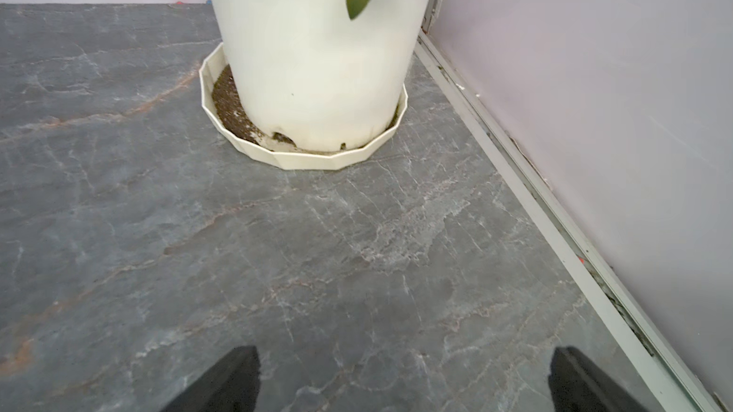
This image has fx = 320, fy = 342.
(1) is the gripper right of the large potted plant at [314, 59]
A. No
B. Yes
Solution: B. Yes
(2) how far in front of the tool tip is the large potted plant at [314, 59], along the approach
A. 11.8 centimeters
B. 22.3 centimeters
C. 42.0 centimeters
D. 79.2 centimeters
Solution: A. 11.8 centimeters
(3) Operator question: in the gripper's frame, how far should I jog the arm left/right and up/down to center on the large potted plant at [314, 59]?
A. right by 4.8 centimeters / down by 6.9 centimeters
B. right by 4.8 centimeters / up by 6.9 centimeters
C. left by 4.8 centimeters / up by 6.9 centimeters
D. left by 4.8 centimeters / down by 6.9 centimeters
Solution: C. left by 4.8 centimeters / up by 6.9 centimeters
